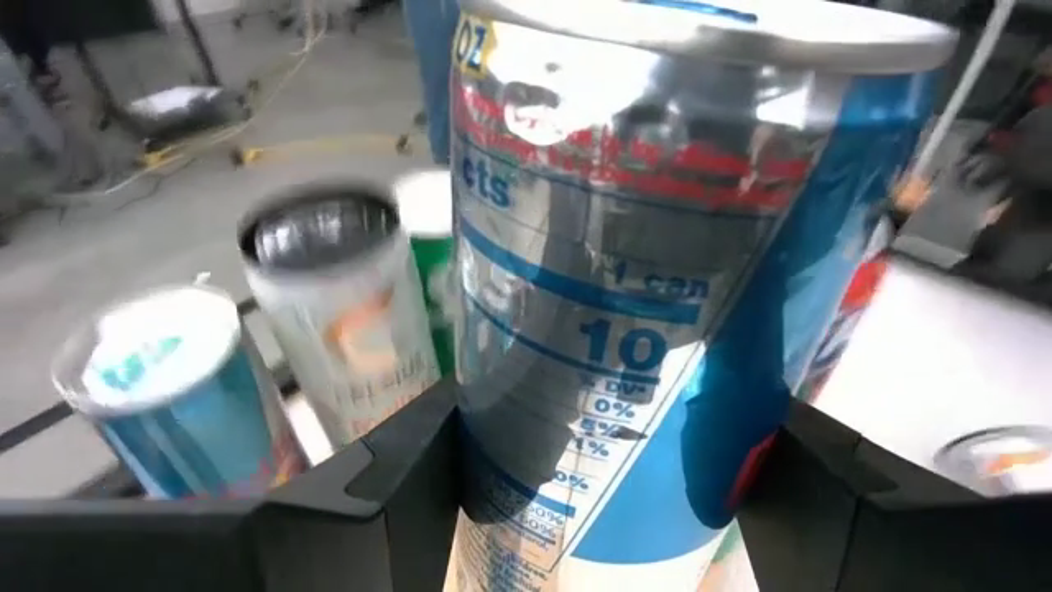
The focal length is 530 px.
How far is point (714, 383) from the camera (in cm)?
6.3
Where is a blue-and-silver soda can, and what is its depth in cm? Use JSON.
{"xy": [658, 296], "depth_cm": 5.6}
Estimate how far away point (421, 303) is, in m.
0.202
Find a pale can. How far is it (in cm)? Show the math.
Location: (337, 313)
Opposite edges: (278, 338), (415, 270)
Apparent size = sqrt((415 - 278)**2 + (338 - 270)**2) = 153 px
Real size ~ 5.2 cm
Depth = focal length * real size / apparent size = 530 * 5.2 / 153 = 18.0 cm
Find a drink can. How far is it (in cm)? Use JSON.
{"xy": [493, 444], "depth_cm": 7.9}
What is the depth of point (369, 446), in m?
0.073
